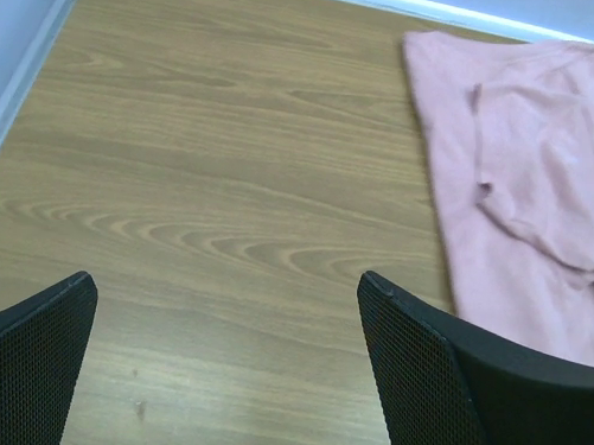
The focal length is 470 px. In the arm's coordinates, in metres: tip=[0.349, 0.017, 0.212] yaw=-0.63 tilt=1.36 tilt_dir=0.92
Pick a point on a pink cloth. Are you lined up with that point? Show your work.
Pink cloth: at (521, 119)
Going straight down, the gripper lands at: (206, 383)
Gap right in the image ≈ 0.297 m
Gap up in the image ≈ 0.250 m
Image right, in the arm's axes = (cos(yaw), sin(yaw)) = (cos(-0.63), sin(-0.63)) = (0.808, -0.589)
Image up, in the arm's axes = (-sin(yaw), cos(yaw)) = (0.589, 0.808)
Move = gap right · image right + gap up · image up = 0.297 · (0.808, -0.589) + 0.250 · (0.589, 0.808) = (0.387, 0.027) m
Target = tip + move = (0.349, 0.017) + (0.387, 0.027) = (0.736, 0.044) m
Distance to move = √(0.387² + 0.027²) = 0.388 m
Lined up (within 0.02 m)? 0.388 ≥ 0.02, so no
